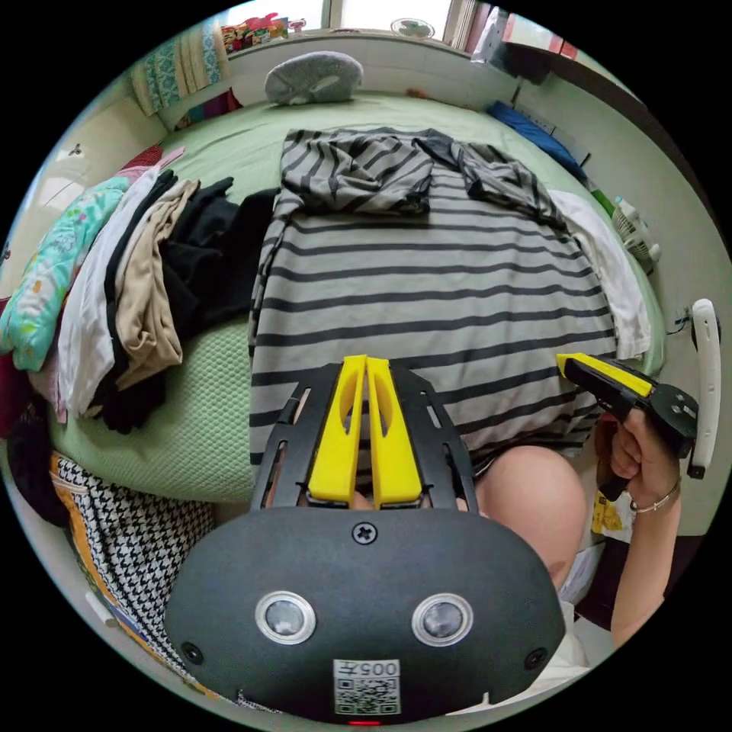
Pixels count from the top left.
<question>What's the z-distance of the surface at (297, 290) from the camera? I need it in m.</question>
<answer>The camera is separated from the surface at (297, 290) by 0.190m.</answer>
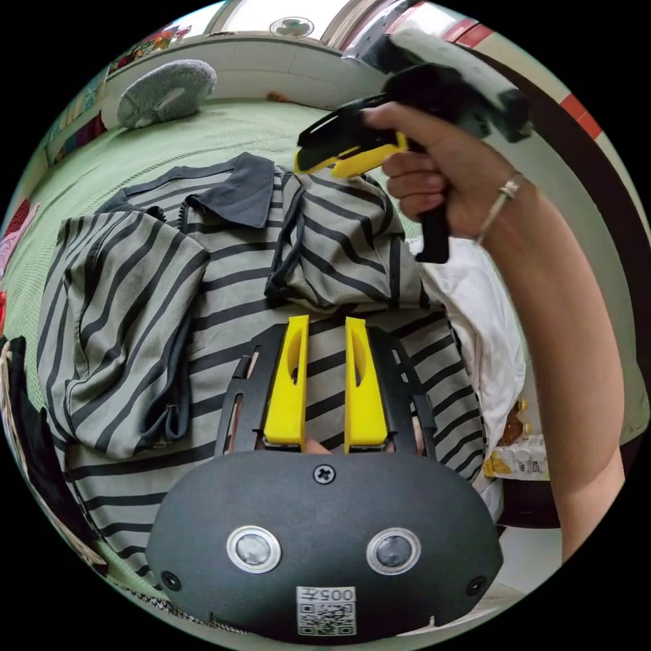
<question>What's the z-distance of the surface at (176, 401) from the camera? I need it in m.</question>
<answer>The camera is separated from the surface at (176, 401) by 0.112m.</answer>
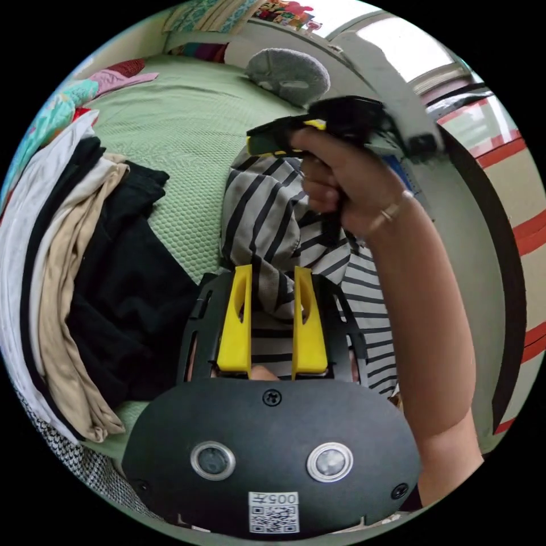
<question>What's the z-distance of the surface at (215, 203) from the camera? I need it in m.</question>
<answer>The camera is separated from the surface at (215, 203) by 0.196m.</answer>
